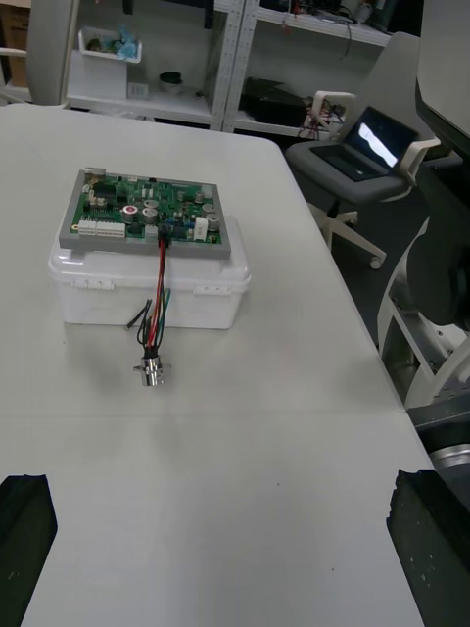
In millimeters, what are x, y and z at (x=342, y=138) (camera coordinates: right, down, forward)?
(546, -859, 1890)

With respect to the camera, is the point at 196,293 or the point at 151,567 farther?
the point at 196,293

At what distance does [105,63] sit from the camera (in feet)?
7.600

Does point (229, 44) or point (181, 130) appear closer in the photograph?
point (181, 130)

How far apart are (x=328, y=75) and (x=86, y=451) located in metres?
3.226

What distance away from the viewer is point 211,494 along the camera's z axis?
0.400m

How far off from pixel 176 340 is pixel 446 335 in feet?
1.163

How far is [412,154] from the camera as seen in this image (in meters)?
1.615

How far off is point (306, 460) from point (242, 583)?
0.147 m

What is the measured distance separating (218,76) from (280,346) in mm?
2422

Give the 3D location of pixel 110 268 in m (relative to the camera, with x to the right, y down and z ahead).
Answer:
(-0.143, -0.051, 0.453)

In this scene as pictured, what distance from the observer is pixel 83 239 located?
0.421 metres

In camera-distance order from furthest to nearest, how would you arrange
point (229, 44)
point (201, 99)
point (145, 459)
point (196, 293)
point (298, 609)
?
point (201, 99)
point (229, 44)
point (196, 293)
point (145, 459)
point (298, 609)

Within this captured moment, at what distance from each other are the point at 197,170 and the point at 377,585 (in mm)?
837

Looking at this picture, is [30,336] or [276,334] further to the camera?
[276,334]

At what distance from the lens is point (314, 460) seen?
450mm

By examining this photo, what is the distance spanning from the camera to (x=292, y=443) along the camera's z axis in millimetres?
460

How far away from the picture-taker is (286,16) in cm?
218.8

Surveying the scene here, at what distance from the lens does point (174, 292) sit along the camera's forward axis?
1.597 ft

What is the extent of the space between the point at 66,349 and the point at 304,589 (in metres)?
0.376

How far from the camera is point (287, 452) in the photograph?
451 millimetres

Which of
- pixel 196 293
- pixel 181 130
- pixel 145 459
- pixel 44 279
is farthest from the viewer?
pixel 181 130

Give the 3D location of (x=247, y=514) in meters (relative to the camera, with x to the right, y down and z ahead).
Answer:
(0.016, 0.208, 0.392)
